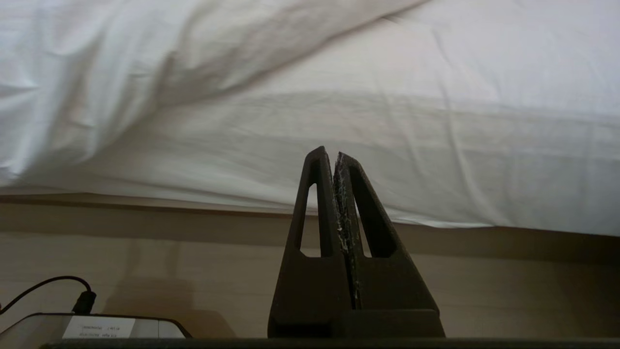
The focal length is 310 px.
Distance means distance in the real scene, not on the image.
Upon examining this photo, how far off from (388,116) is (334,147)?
0.259ft

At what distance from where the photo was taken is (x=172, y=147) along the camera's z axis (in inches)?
17.26

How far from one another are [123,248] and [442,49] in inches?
34.93

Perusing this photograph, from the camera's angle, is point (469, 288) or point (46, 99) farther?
point (469, 288)

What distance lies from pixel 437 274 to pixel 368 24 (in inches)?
26.33

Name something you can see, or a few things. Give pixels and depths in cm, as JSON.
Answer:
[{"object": "bed", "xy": [413, 174], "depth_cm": 43.2}]

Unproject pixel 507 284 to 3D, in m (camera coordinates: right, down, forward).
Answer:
(0.513, 0.280, 0.806)

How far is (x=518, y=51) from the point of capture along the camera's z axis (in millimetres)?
395

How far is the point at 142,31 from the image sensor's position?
296 millimetres

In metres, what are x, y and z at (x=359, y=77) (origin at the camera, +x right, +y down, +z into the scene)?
(0.058, -0.119, 0.376)

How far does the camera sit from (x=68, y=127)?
0.307m

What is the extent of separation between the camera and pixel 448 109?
1.230 ft

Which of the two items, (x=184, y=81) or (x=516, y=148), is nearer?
(x=184, y=81)

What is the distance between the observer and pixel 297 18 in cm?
33.5

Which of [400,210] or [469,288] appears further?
[469,288]

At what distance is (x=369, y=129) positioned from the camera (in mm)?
394

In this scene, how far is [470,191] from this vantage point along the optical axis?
0.443 meters

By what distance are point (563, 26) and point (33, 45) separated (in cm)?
62.5
